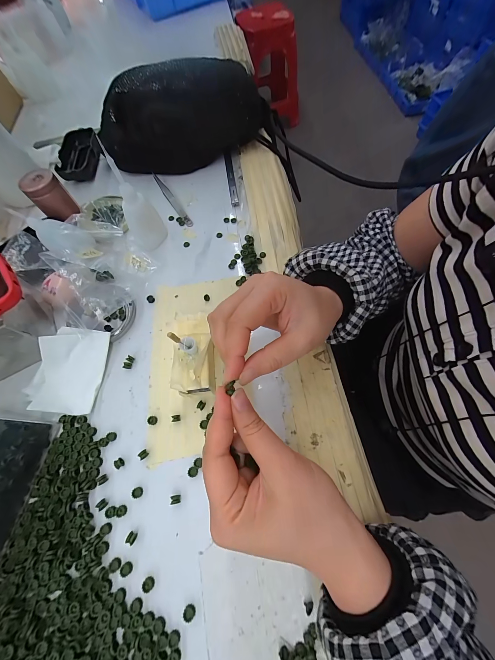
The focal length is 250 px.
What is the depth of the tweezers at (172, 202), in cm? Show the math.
Opposite edges: (154, 174), (191, 226)
Real size across the view ≈ 9.7 cm
Size in pixels = √((191 - 154)² + (226 - 174)²) = 64 px
Distance from the camera = focal length · real size / size in pixels = 250 · 9.7 / 64 = 37.9 cm
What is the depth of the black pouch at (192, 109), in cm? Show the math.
Opposite edges: (101, 116), (268, 116)
Real size across the view ≈ 24.4 cm
Size in pixels = 268 - 101 = 167 px
Distance from the camera = focal length · real size / size in pixels = 250 · 24.4 / 167 = 36.5 cm
